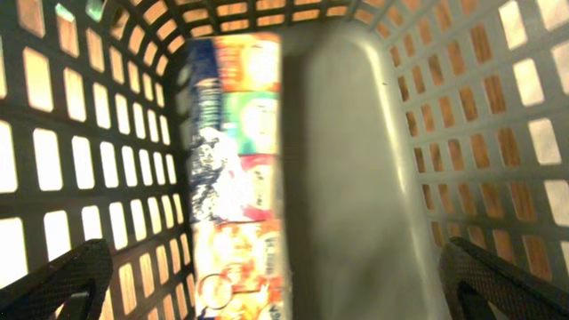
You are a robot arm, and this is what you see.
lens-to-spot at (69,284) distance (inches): 2.9
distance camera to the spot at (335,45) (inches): 11.8
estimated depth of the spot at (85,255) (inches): 3.2
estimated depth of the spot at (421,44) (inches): 9.6
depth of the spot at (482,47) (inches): 7.5
